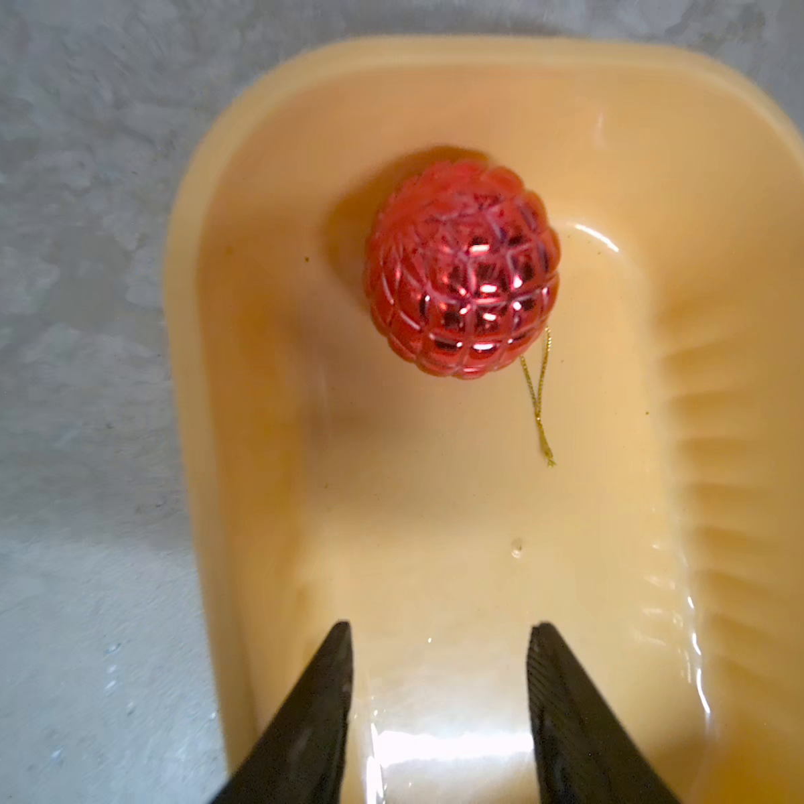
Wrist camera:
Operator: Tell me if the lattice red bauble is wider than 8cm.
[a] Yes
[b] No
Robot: [b]
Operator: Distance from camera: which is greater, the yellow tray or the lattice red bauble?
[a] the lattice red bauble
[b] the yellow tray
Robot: [b]
